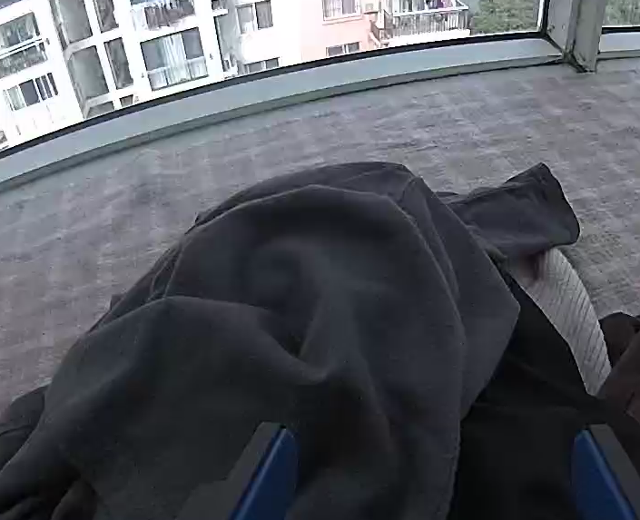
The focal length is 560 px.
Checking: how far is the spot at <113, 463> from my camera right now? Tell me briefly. Along the camera's viewing axis, the spot at <113, 463> is 18.3 centimetres out.
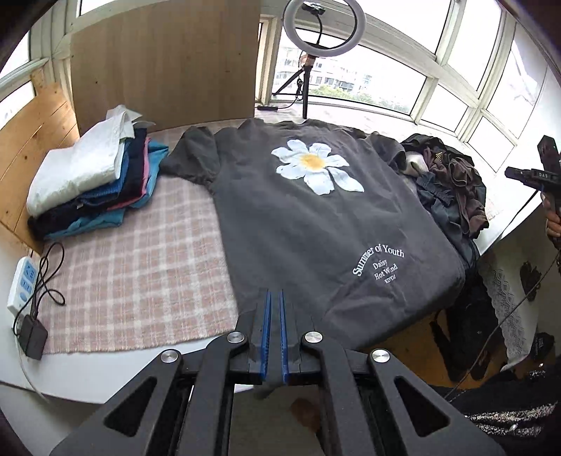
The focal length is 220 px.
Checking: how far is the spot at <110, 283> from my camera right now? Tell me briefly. Along the camera's viewing axis, the spot at <110, 283> is 27.0 centimetres out.
